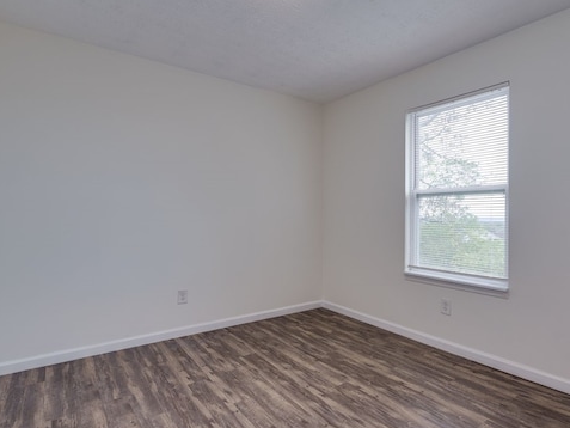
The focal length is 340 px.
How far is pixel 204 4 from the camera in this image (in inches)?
93.1

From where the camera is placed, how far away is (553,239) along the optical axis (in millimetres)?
2264

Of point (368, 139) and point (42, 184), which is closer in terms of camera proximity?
point (42, 184)

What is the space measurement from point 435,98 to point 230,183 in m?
2.22

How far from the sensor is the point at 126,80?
3193 mm

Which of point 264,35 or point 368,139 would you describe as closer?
point 264,35

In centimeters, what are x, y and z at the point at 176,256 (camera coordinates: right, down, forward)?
(-105, 41, 343)

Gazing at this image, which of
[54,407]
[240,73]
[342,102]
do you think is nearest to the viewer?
[54,407]

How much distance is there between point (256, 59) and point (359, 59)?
3.09 feet

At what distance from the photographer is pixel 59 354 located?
2895 millimetres

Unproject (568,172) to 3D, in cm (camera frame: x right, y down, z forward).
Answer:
(194, -28, 220)

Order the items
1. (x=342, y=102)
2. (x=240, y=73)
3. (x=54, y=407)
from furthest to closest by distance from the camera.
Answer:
(x=342, y=102) → (x=240, y=73) → (x=54, y=407)

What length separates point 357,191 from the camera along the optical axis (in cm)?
391

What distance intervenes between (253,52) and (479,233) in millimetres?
2496

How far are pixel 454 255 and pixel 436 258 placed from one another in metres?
0.20

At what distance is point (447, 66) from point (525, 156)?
108cm

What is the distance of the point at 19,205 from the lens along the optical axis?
278cm

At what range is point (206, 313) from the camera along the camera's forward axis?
11.8 feet

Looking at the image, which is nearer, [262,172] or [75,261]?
[75,261]

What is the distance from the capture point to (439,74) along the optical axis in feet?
9.89

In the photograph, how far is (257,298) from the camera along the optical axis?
394cm

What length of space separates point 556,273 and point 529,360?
68cm

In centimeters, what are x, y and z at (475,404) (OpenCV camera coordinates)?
(121, 121, 208)
